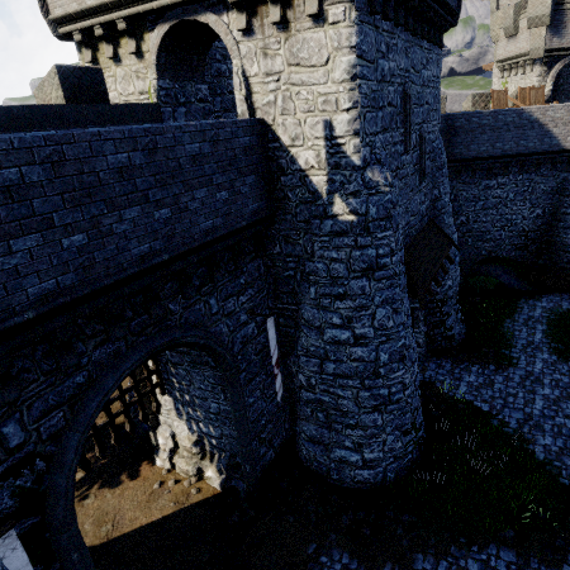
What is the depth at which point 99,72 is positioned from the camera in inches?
450

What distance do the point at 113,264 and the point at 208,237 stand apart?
2.44 m

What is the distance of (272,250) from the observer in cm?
1249

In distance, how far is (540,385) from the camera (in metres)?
15.6

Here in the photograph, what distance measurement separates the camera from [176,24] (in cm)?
1128

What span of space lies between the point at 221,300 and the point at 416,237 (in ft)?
25.4

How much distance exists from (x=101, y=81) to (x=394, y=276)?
32.1 feet

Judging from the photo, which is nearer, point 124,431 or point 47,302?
point 47,302

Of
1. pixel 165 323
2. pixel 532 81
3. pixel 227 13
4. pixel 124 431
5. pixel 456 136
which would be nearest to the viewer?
pixel 165 323

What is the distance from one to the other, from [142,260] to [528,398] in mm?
14891

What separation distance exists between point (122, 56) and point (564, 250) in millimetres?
25940

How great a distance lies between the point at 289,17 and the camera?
9545mm

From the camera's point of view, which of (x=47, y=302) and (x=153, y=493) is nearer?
(x=47, y=302)

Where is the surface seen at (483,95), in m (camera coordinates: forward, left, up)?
(25.41, -13.21, 12.57)

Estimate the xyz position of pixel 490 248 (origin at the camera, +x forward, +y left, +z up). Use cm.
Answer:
(2549, -1360, 238)

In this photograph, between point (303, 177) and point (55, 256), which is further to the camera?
point (303, 177)

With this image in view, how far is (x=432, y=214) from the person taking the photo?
17309 millimetres

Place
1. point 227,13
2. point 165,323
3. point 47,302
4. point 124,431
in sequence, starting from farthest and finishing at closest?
1. point 124,431
2. point 227,13
3. point 165,323
4. point 47,302

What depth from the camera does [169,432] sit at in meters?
14.5

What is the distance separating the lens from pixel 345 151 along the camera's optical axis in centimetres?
1009

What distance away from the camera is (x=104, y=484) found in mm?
14878

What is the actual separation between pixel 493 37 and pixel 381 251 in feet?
92.7

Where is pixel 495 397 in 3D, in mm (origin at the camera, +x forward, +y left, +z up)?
(15502, -8378, -4420)
